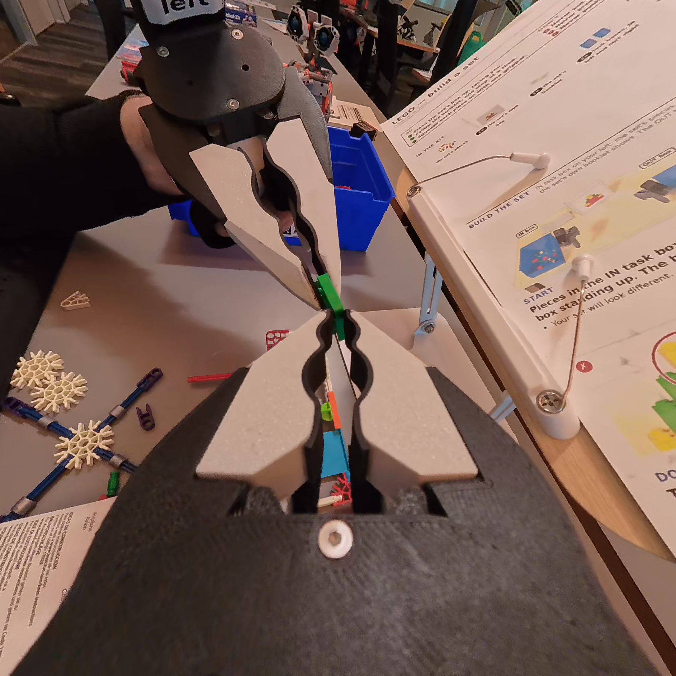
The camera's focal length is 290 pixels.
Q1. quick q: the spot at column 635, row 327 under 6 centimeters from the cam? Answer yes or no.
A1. No.

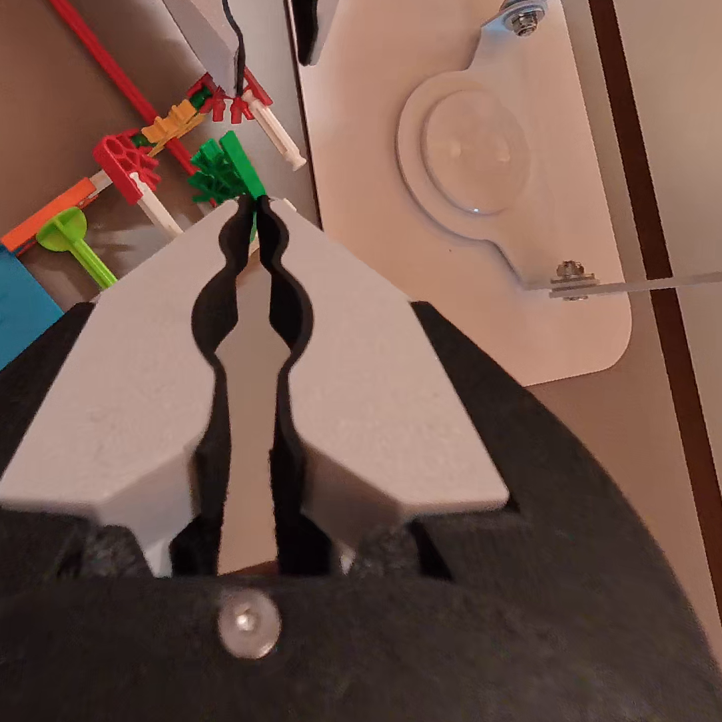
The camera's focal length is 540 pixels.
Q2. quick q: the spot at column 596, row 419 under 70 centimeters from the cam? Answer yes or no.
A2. Yes.

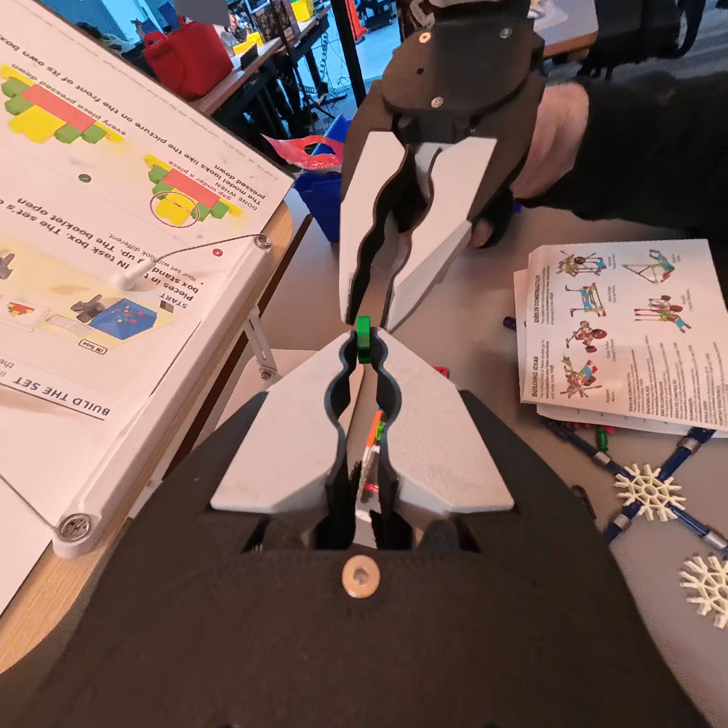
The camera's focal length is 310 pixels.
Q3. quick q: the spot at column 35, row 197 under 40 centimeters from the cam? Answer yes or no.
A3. Yes.

